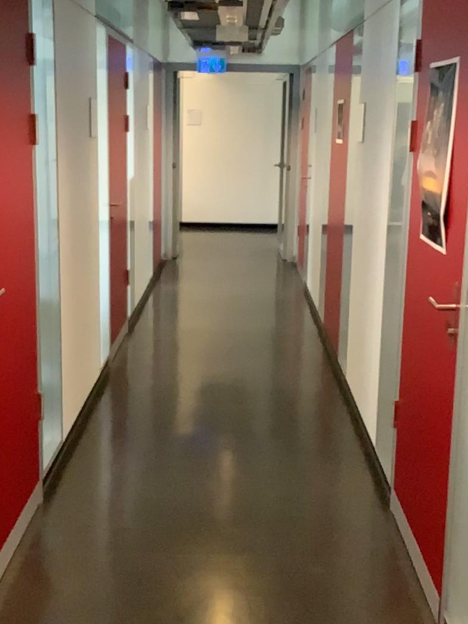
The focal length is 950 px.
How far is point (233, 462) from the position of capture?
14.7 ft

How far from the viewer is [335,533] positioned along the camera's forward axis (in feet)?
12.4

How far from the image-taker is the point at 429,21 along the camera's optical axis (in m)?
3.22

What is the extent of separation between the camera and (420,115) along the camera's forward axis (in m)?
3.30

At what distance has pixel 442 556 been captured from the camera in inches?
122

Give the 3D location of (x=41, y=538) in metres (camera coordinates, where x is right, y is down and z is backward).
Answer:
(-0.75, 0.88, -3.69)

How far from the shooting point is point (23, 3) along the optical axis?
3.51 metres

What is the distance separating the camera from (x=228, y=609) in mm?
3182

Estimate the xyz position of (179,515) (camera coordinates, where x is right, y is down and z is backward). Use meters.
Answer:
(-0.22, 0.84, -3.91)

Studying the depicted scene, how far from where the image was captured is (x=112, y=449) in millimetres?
4634

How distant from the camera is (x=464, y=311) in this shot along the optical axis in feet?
9.72

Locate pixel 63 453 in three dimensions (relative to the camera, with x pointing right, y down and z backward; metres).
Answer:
(-0.81, 0.67, -4.53)
